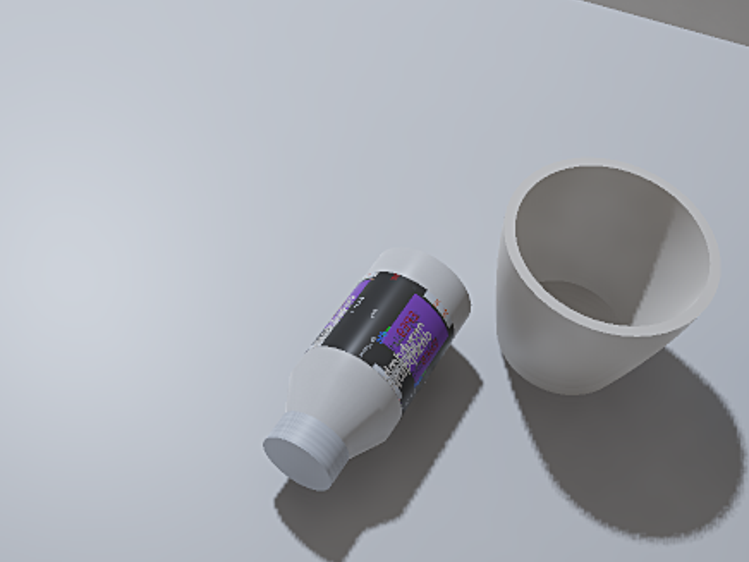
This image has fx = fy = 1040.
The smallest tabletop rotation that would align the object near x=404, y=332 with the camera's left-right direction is 59 deg.
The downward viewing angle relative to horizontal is 54 deg.
